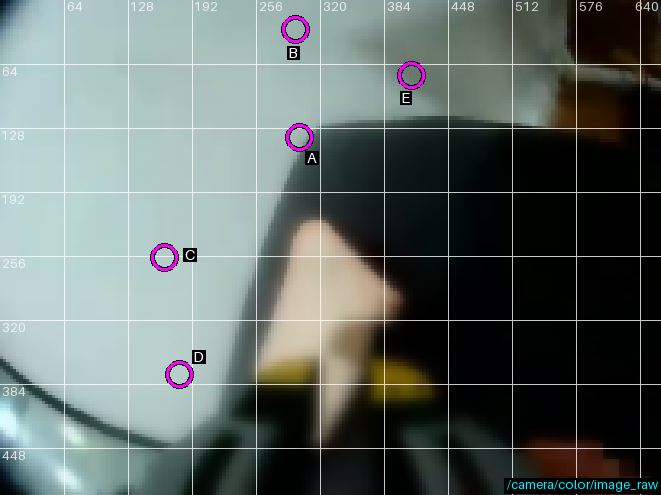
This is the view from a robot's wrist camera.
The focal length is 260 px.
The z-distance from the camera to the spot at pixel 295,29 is 32.4 centimeters.
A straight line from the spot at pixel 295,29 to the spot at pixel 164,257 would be 49.7 centimeters long.
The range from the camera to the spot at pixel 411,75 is 42.5 centimeters.
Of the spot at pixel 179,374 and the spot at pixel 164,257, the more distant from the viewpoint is the spot at pixel 179,374.
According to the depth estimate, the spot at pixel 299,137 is 42.8 centimeters from the camera.
